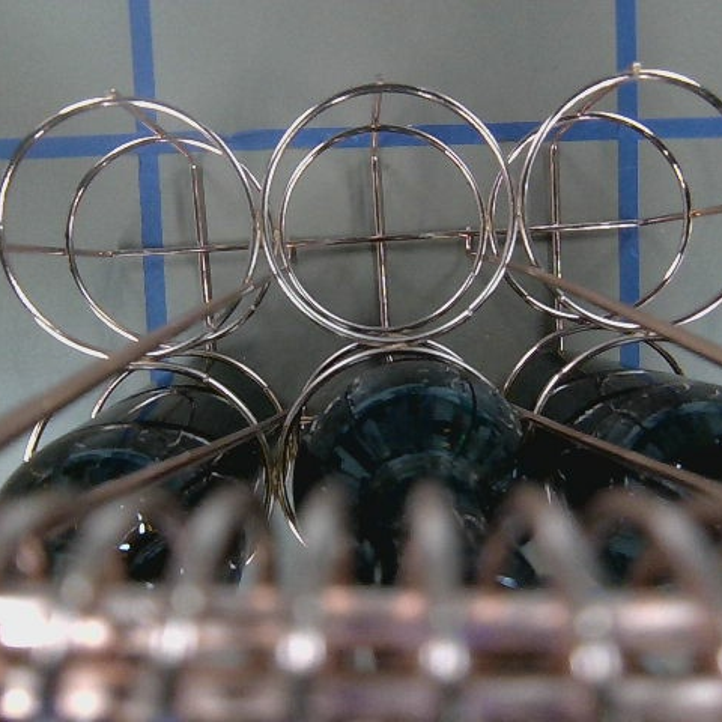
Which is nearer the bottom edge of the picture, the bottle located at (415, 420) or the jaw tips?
The jaw tips.
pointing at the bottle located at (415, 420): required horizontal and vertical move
Left by 3 mm; up by 40 mm.
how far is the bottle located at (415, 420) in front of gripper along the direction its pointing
34 mm.
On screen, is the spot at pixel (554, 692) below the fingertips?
Yes.
